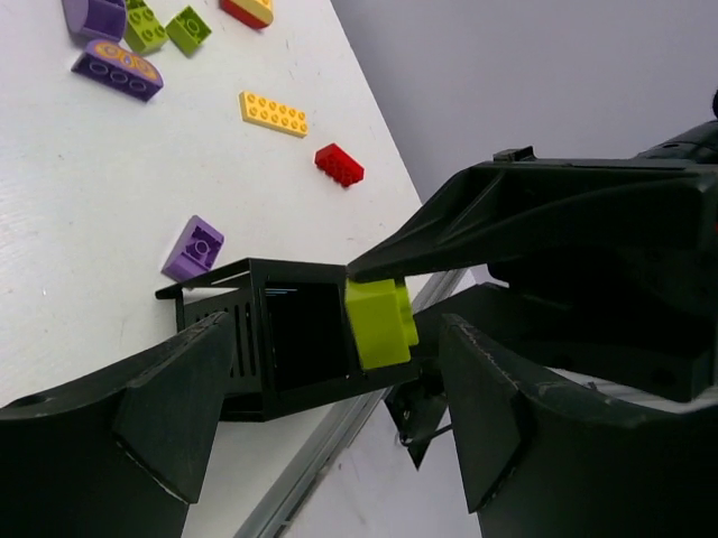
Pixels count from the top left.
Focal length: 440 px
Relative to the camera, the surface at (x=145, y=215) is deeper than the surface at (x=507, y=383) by two hundred ninety-six millimetres.
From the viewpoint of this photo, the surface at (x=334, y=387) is three hundred thirty-two millimetres away.
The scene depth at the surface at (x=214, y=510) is three hundred seventy-three millimetres.
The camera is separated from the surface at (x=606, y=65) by six hundred twenty-one millimetres.
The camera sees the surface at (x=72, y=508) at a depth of sixty-eight millimetres.
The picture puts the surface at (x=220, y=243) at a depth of four hundred eight millimetres.
